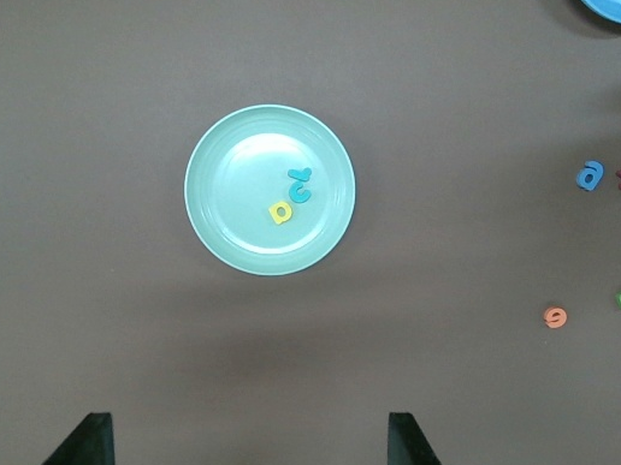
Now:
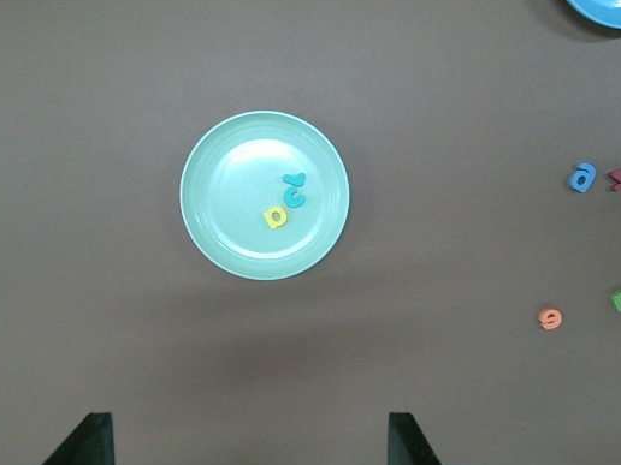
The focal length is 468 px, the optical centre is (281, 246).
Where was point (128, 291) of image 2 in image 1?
[131, 285]
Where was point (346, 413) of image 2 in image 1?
[348, 410]
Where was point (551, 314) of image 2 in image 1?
[556, 312]
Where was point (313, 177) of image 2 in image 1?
[319, 172]
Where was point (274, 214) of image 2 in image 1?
[280, 209]
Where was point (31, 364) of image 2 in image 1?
[33, 358]
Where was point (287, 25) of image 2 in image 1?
[294, 18]
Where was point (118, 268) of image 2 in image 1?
[121, 262]
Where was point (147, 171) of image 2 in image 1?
[151, 164]
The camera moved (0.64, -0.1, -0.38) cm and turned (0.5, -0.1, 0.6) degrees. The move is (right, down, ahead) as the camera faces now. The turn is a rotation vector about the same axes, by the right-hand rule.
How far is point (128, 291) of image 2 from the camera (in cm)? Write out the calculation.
Match in image 1: (131, 285)
Lens distortion: small
Corrected for the turn = (131, 285) rotated by (-0.5, 0.1, -0.6) degrees = (132, 291)
Disparity in x = 132 − 128 = 4 px, too small to triangulate
Estimated depth ≈ 58.4 cm
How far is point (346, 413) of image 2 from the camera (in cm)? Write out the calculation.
Match in image 1: (348, 410)
Lens distortion: small
Corrected for the turn = (348, 410) rotated by (-0.5, 0.1, -0.6) degrees = (351, 414)
Disparity in x = 351 − 346 = 5 px, too small to triangulate
Estimated depth ≈ 60.9 cm
